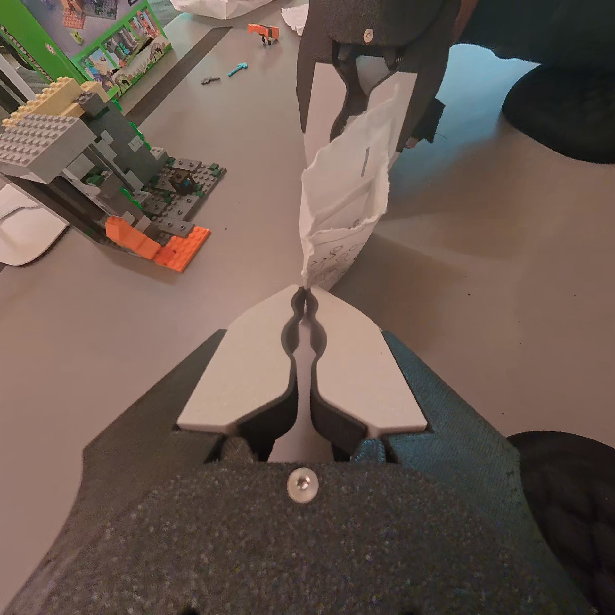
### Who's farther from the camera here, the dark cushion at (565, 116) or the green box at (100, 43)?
green box

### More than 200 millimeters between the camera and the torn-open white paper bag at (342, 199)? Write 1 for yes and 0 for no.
0

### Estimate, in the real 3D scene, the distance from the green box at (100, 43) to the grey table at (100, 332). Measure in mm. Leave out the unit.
458

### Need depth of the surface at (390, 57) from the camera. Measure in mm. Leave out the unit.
156

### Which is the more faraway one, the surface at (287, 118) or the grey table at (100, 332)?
surface at (287, 118)

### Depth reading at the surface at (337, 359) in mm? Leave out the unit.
83

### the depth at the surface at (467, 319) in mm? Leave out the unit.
166

